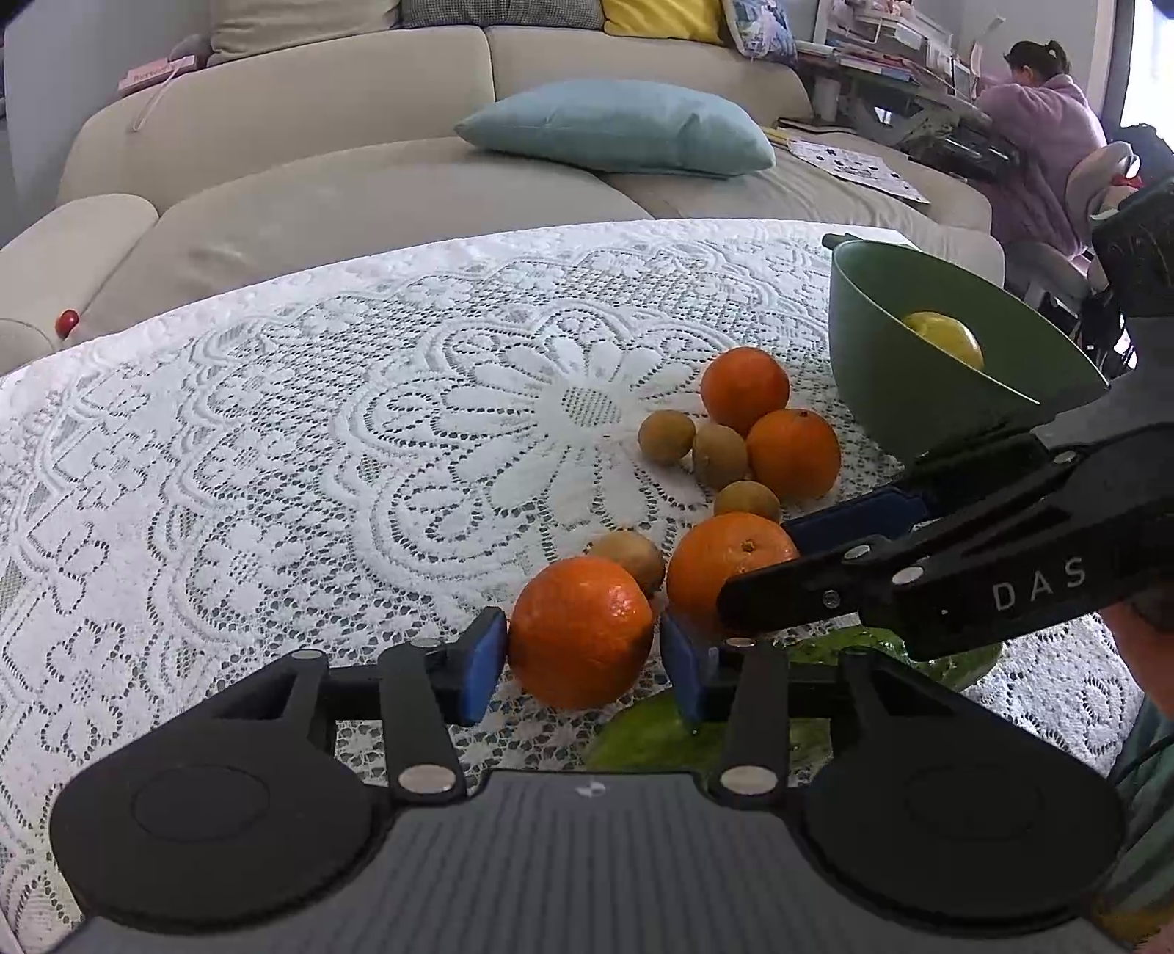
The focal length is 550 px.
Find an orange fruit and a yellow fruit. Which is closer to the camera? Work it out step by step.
Orange fruit: at (580, 624), depth ≈ 13.6 cm
Yellow fruit: at (629, 544), depth ≈ 18.7 cm
Depths: 13.6 < 18.7
Answer: orange fruit
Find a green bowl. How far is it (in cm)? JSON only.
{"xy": [915, 398], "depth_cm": 21.7}
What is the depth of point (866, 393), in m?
0.249
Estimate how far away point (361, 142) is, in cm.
87.3
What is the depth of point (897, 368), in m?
0.219
